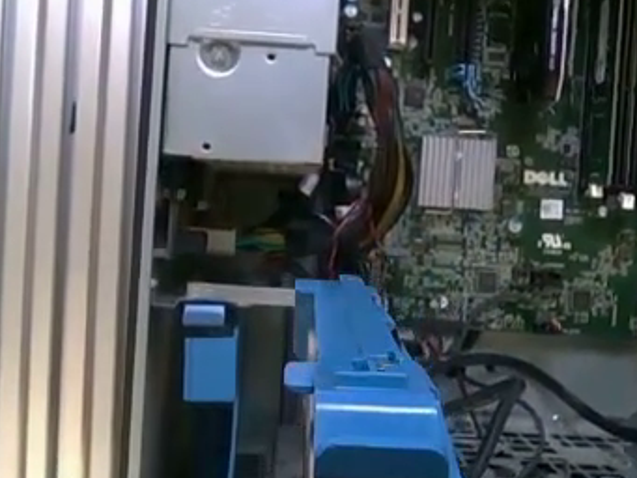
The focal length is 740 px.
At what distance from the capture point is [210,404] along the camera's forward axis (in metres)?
0.31

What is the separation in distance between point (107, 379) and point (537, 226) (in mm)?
284

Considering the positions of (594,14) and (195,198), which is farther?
(594,14)

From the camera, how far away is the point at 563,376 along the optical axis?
0.47 metres

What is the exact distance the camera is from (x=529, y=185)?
1.480 feet

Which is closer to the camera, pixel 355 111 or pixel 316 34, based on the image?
pixel 316 34

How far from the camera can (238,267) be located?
36.6 centimetres

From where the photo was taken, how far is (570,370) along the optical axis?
1.536 ft

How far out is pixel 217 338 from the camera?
306 millimetres

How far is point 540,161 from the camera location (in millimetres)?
451

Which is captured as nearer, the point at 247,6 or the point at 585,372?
the point at 247,6

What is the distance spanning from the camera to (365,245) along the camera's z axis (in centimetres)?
39.4

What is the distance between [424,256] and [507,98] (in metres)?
0.11

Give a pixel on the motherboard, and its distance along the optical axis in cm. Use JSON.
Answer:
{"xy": [593, 146], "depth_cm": 44.9}

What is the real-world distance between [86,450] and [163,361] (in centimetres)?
19.3

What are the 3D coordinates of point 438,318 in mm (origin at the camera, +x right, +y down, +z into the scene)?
(72, 48, 453)

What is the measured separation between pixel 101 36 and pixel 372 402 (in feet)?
1.33

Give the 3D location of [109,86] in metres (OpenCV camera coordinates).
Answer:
(-0.133, -0.097, 0.463)
